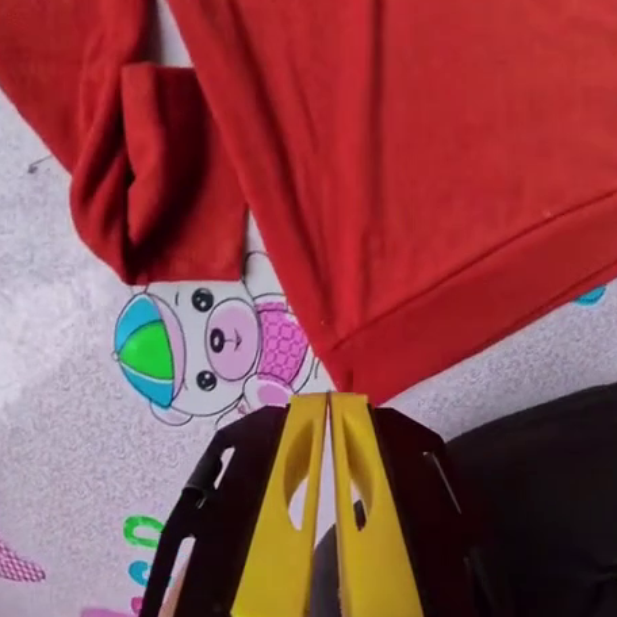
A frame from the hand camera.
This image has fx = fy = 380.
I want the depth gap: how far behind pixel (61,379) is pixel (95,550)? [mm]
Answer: 38 millimeters
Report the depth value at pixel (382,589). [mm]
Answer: 56 millimeters
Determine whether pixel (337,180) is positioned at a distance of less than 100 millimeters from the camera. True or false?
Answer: false
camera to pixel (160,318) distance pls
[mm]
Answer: 199 millimeters
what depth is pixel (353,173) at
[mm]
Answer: 187 millimeters
